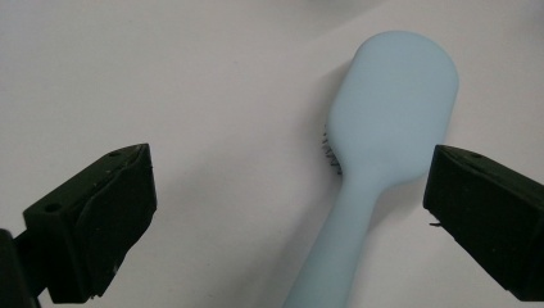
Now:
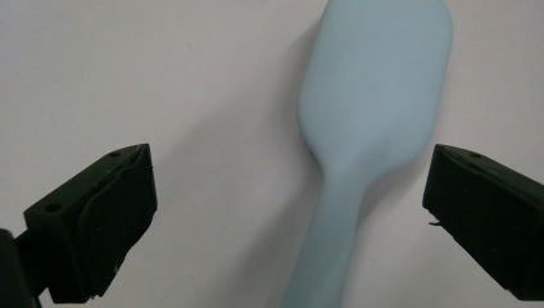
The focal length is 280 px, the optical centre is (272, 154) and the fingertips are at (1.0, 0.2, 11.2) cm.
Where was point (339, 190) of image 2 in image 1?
[357, 190]
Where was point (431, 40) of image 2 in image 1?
[442, 80]
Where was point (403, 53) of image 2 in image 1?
[419, 87]
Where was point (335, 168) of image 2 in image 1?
[355, 172]
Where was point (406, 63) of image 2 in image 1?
[421, 94]
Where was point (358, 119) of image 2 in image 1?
[379, 133]
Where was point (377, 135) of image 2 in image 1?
[394, 148]
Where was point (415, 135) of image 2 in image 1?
[425, 152]
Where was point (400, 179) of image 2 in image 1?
[407, 199]
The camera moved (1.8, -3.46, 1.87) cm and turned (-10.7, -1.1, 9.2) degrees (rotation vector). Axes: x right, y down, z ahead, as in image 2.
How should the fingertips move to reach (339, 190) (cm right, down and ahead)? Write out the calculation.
Match in image 1: (357, 190)
Lens distortion: small
Corrected for the turn = (357, 190) rotated by (10.7, 1.1, -9.2) degrees = (363, 123)
Disparity in y = 123 − 190 = -67 px
Pixels from centre = 123 − 154 = -31 px
Depth = (focal length × move down − pixels from centre × move ahead) ÷ disparity = (280 × (-3.46) − (-31) × 1.87) ÷ (-67) = (-968.8 − (-57.97)) ÷ (-67) = -910.83 ÷ (-67) = 13.6 cm
Right of the camera = (x − centre x) × depth ÷ focal length = (339 − 272) × 13.6 ÷ 280 = 3.3 cm
Down from the camera = (y − centre y) × depth ÷ focal length = (190 − 154) × 13.6 ÷ 280 = 1.7 cm
From the fingertips = (right, down, depth) − fingertips = (3.3, 1.7, 13.6) − (1.0, 0.2, 11.2) = (2.3, 1.5, 2.4) cm
Between the fingers? no
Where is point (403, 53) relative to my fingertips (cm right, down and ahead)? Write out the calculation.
Match in image 1: (419, 87)
Lens distortion: small
Corrected for the turn = (419, 87) rotated by (10.7, 1.1, -9.2) degrees = (419, 2)
Disparity in y = 2 − 53 = -51 px
Pixels from centre = 2 − 154 = -152 px
Depth = (focal length × move down − pixels from centre × move ahead) ÷ disparity = (280 × (-3.46) − (-152) × 1.87) ÷ (-51) = (-968.8 − (-284.24)) ÷ (-51) = -684.56 ÷ (-51) = 13.4 cm
Right of the camera = (x − centre x) × depth ÷ focal length = (403 − 272) × 13.4 ÷ 280 = 6.3 cm
Down from the camera = (y − centre y) × depth ÷ focal length = (53 − 154) × 13.4 ÷ 280 = -4.8 cm
From the fingertips = (right, down, depth) − fingertips = (6.3, -4.8, 13.4) − (1.0, 0.2, 11.2) = (5.3, -5.0, 2.2) cm
Between the fingers? no
